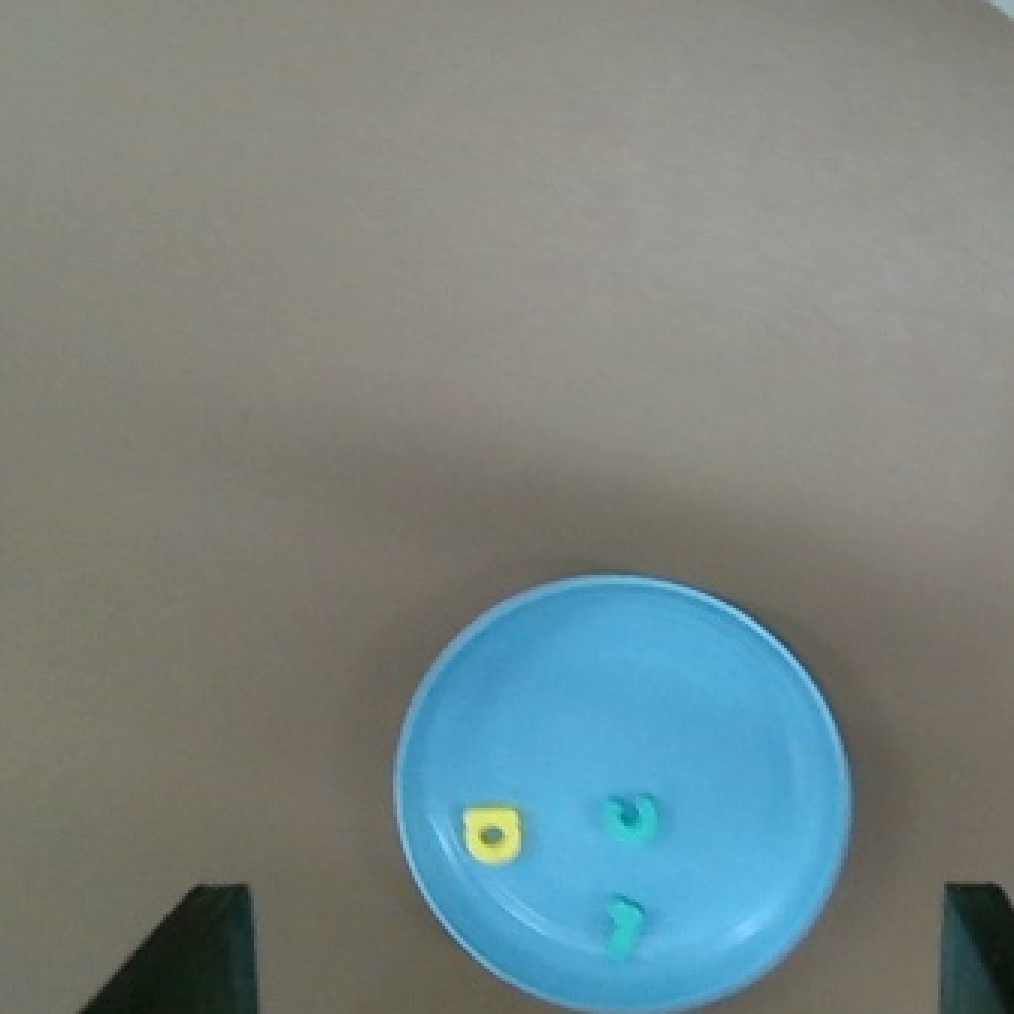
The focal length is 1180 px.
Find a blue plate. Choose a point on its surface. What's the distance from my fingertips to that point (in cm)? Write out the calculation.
Where the fingertips would meet: pixel (601, 911), depth ~ 16.4 cm
Blue plate: pixel (622, 764), depth ~ 52.9 cm
Forward = object depth - fingertip depth = 52.9 - 16.4 = 36.5 cm
Right of the fingertips ~ -1.4 cm
Down from the fingertips ~ 7.2 cm
Distance = sqrt(forward**2 + right**2 + down**2) = sqrt(36.5**2 + (-1.4)**2 + 7.2**2) = 37.2 cm
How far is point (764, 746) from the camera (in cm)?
52.5
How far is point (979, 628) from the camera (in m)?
0.519
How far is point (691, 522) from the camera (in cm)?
52.1
